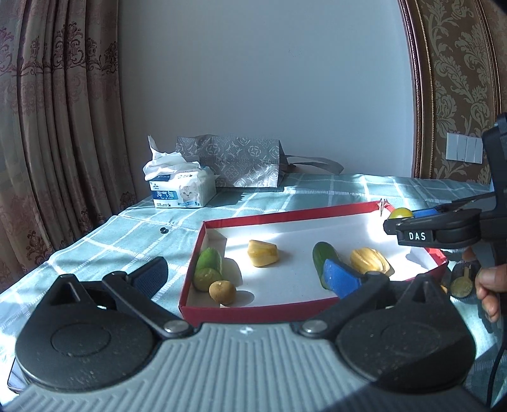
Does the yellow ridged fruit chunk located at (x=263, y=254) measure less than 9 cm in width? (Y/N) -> Y
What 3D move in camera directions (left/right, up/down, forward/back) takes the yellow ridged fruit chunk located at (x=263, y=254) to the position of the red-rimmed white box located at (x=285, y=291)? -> 2.4 cm right / 3.6 cm down / 4.1 cm back
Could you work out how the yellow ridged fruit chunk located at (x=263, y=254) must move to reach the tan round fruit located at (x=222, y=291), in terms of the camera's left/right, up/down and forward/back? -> 4.7 cm left / 2.8 cm down / 5.8 cm back
